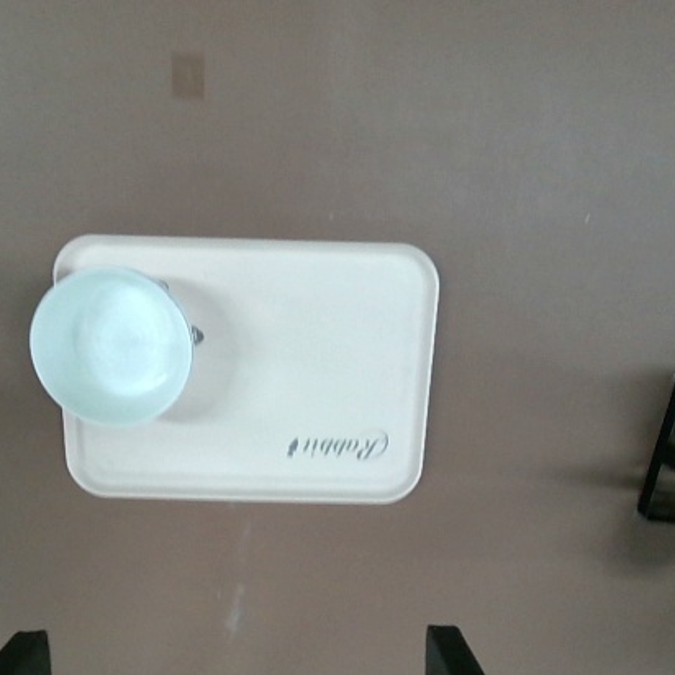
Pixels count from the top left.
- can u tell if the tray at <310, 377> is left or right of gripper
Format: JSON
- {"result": "right"}
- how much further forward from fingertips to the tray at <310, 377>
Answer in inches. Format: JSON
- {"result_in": 14.7}
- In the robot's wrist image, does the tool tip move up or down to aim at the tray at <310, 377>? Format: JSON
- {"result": "up"}
